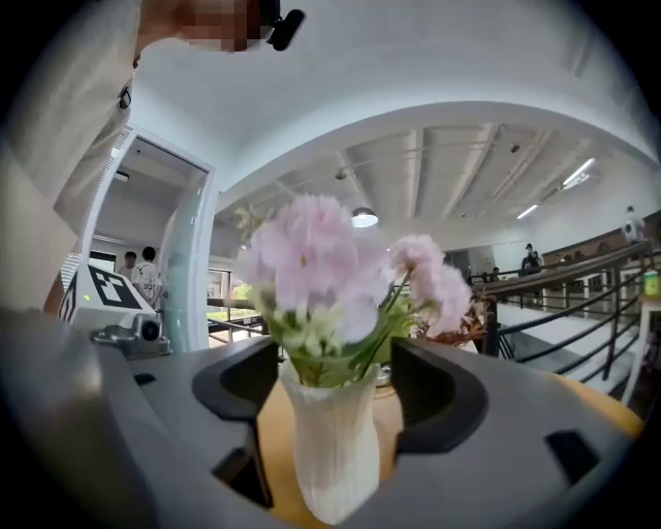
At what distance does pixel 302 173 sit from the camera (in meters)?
3.092

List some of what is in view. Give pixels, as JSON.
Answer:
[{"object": "white vase", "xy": [334, 445]}]

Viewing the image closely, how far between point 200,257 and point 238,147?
1517 millimetres

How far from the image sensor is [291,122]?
1169 mm

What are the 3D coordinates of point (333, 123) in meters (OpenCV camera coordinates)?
(0.016, -1.033, 0.918)

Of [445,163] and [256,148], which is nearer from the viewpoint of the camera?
[256,148]

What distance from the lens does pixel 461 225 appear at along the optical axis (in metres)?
4.798

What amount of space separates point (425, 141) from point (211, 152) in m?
3.545

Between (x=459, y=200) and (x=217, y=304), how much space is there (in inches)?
243.09

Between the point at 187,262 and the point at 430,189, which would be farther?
the point at 430,189

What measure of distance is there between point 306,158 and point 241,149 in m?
1.133

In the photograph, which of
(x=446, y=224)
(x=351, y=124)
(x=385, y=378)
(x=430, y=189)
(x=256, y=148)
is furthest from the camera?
(x=446, y=224)

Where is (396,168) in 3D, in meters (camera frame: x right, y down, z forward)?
(1.528, -2.224, 3.168)

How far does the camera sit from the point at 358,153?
2821mm

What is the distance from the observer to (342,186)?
362.2 centimetres

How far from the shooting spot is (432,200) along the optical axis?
4351 mm

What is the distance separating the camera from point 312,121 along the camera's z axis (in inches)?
40.62

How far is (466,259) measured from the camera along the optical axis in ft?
15.343
